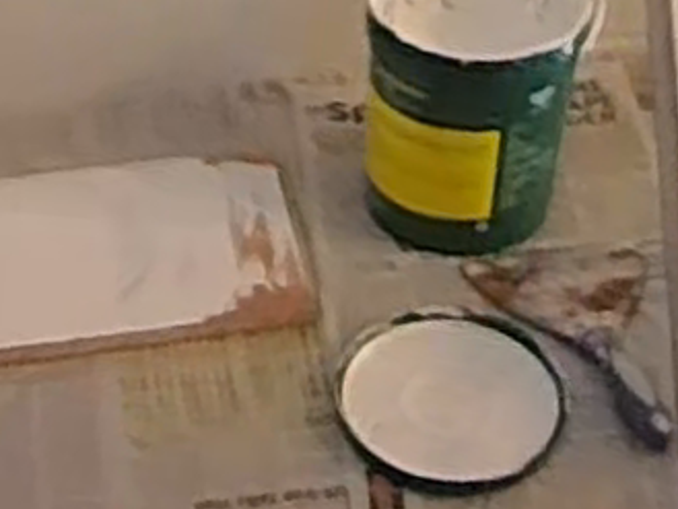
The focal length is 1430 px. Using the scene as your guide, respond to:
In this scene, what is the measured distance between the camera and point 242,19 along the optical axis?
143.7 cm

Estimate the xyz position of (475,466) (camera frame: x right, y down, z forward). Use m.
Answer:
(0.099, 0.158, 1.068)

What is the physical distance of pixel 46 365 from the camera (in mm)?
1142

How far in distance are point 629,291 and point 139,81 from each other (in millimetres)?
531

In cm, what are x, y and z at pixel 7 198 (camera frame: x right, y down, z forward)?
(-29.9, -5.1, 126.9)

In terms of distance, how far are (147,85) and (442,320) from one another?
43.9 cm

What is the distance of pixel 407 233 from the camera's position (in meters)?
1.275

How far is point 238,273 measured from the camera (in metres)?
1.210

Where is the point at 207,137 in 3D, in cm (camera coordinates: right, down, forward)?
(-12.9, -11.3, 138.6)

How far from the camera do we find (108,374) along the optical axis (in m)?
1.139

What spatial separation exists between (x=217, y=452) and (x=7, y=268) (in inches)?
10.31

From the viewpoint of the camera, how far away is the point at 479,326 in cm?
117.4

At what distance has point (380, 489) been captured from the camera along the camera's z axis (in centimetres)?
107.3

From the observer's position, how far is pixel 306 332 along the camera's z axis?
1.174 meters

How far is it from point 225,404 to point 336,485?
0.374 ft

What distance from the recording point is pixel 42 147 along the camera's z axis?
1.405 metres

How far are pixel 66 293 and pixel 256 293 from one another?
16.0 cm
